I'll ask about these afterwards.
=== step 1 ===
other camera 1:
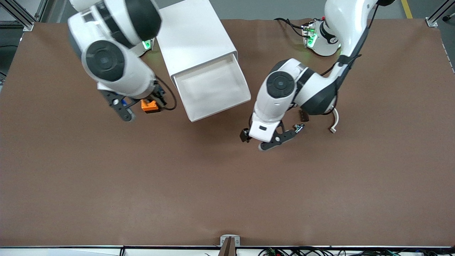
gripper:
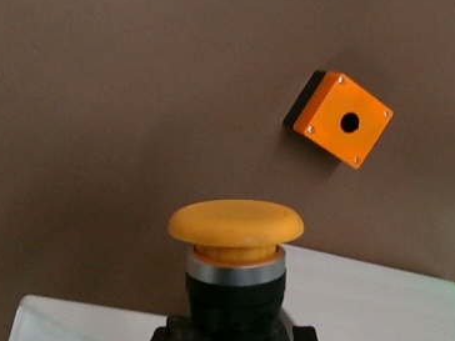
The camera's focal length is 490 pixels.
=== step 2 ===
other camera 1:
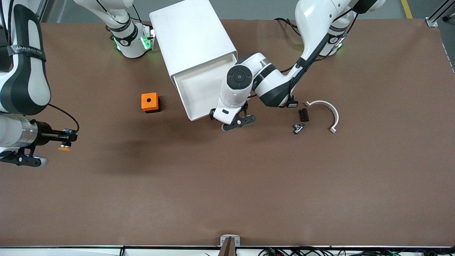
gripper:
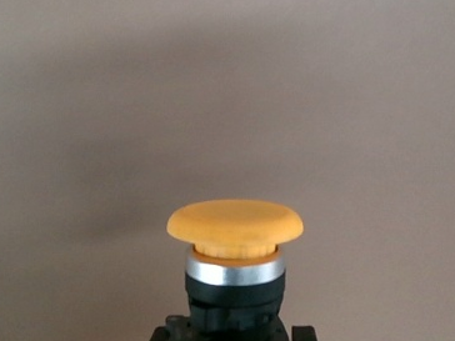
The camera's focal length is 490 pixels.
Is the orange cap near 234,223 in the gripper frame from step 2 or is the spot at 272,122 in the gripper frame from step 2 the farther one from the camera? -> The spot at 272,122 in the gripper frame from step 2.
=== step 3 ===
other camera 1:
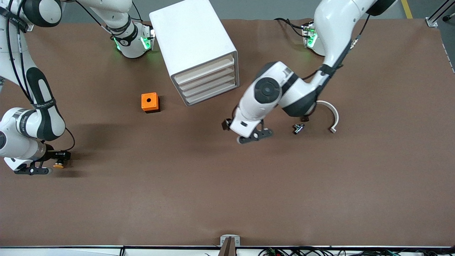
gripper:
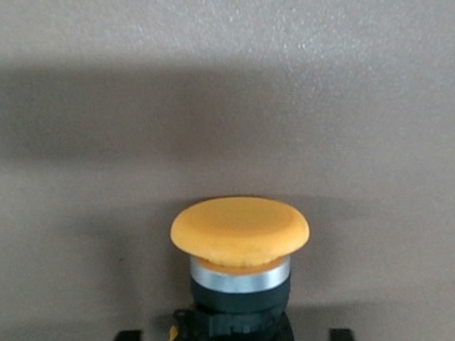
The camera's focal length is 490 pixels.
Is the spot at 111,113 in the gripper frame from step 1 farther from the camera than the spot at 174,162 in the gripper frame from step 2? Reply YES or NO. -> YES.
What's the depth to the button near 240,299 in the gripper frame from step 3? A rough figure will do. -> 5 in.
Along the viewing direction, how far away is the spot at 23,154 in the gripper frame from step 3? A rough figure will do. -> 6 in.
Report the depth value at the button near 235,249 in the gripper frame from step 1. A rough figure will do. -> 5 in.
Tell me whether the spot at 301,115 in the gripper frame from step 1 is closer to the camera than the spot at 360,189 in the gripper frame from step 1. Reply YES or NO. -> YES.
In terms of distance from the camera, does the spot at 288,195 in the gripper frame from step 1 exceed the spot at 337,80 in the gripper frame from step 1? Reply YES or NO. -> YES.
